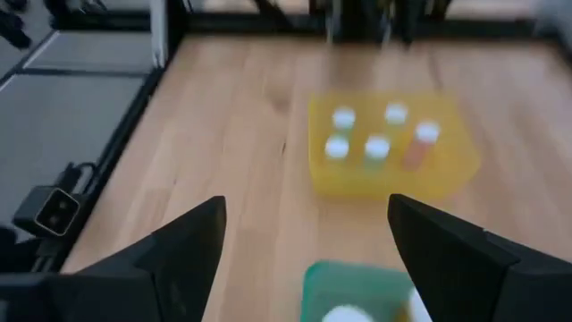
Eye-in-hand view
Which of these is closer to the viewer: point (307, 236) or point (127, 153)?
point (307, 236)
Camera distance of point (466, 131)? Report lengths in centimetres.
39.5 cm
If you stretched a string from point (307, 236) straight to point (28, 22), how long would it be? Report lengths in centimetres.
66.6 cm
